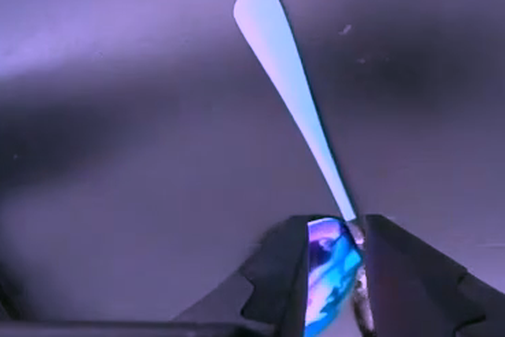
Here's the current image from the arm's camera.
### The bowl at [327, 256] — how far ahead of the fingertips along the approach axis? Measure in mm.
67

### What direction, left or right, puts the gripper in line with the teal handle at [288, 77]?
left

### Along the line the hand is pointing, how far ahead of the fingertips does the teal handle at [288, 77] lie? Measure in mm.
74

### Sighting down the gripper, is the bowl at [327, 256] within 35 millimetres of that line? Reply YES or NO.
NO

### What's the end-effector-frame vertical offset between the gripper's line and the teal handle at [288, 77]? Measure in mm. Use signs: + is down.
-25

